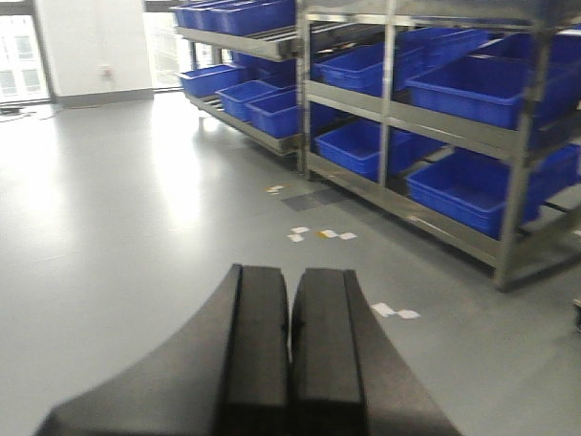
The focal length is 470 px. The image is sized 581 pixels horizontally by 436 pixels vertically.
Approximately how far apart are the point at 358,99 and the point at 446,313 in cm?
96.7

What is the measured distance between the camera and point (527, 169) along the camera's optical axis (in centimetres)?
147.0

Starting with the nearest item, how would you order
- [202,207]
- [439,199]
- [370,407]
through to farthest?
1. [370,407]
2. [439,199]
3. [202,207]

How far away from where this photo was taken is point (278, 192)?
247.6cm

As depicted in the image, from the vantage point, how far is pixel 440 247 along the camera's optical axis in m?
1.93

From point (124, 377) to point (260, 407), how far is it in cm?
2.3

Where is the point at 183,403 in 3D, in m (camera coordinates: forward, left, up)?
(0.070, 0.015, -0.027)

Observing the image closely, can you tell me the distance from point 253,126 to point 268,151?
0.771 feet

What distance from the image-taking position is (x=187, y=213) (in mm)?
2289

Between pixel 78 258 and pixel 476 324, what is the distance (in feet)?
5.00

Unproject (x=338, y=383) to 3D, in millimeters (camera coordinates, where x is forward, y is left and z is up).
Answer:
(79, -8, -27)

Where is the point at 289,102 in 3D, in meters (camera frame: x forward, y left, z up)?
(2.891, 0.008, 0.715)

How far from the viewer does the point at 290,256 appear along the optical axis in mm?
1917

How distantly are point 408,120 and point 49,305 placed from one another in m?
1.48

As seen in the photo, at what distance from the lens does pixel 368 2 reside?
184.7 centimetres

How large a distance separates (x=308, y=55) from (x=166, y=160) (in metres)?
1.19

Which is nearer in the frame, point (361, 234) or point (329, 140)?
point (361, 234)

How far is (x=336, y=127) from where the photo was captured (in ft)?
8.24

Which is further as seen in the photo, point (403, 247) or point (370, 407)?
point (403, 247)

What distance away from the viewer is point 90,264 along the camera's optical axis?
1.91 m

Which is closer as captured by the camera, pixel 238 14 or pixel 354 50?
pixel 354 50

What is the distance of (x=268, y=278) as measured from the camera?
0.11 m

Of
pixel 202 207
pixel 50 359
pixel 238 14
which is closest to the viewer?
pixel 50 359
